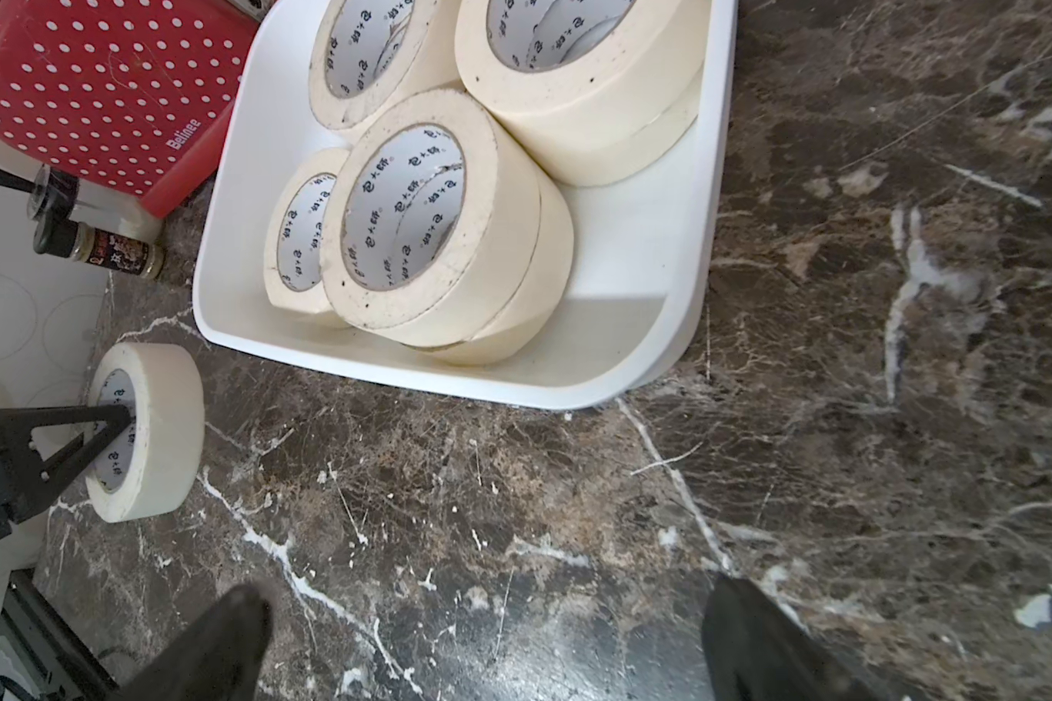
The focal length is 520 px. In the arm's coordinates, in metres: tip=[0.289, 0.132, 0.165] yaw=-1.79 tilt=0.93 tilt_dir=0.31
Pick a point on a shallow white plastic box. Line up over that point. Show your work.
Shallow white plastic box: at (618, 331)
Spot straight below the gripper: (700, 539)
Error right in the image ≈ -0.028 m
Error up in the image ≈ 0.088 m
Image right, in the arm's axes = (cos(yaw), sin(yaw)) = (cos(-1.79), sin(-1.79)) = (-0.217, -0.976)
Image up, in the arm's axes = (-sin(yaw), cos(yaw)) = (0.976, -0.217)
Move = error right × image right + error up × image up = -0.028 × (-0.217, -0.976) + 0.088 × (0.976, -0.217) = (0.092, 0.008) m
New position = tip + move = (0.289, 0.132) + (0.092, 0.008) = (0.381, 0.140) m
Distance to move = √(0.092² + 0.008²) = 0.092 m
Lined up before moving (within 0.02 m)? 0.092 ≥ 0.02, so no
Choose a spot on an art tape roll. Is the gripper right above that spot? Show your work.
Art tape roll: at (582, 20)
Spot straight below the gripper: (700, 539)
Error right in the image ≈ -0.031 m
Error up in the image ≈ 0.255 m
Image right, in the arm's axes = (cos(yaw), sin(yaw)) = (cos(-1.79), sin(-1.79)) = (-0.217, -0.976)
Image up, in the arm's axes = (-sin(yaw), cos(yaw)) = (0.976, -0.217)
Move = error right × image right + error up × image up = -0.031 × (-0.217, -0.976) + 0.255 × (0.976, -0.217) = (0.256, -0.025) m
New position = tip + move = (0.289, 0.132) + (0.256, -0.025) = (0.545, 0.107) m
Distance to move = √(0.256² + (-0.025)²) = 0.257 m
Lined up (within 0.02 m)? 0.257 ≥ 0.02, so no
